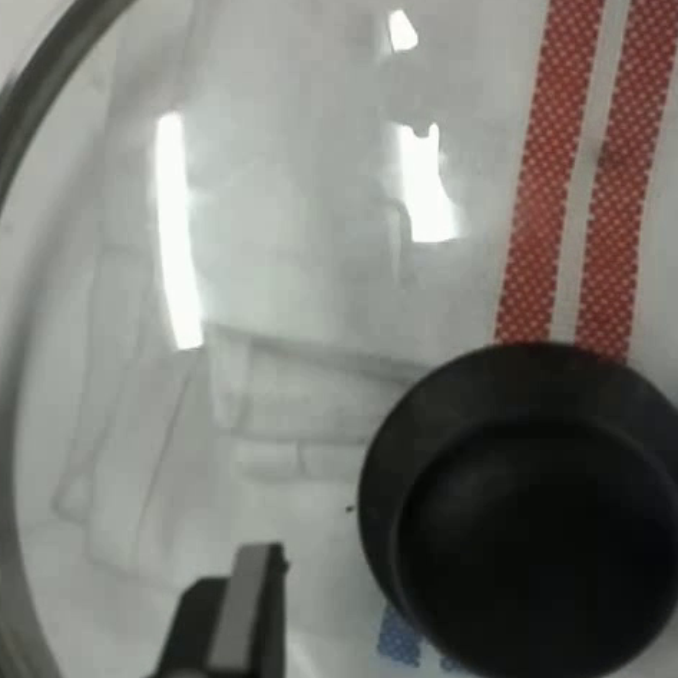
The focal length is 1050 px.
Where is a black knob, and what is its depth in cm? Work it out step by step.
Location: (548, 564)
Endpoints: (414, 387), (659, 632)
Size in the image = √((659 − 414)² + (632 − 387)²) = 346 px
Real size ≈ 6.3 cm
Depth = focal length × real size ÷ size in the image = 1050 × 6.3 ÷ 346 = 19.1 cm
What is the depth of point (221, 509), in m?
0.233
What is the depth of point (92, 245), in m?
0.242
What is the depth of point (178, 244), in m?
0.218
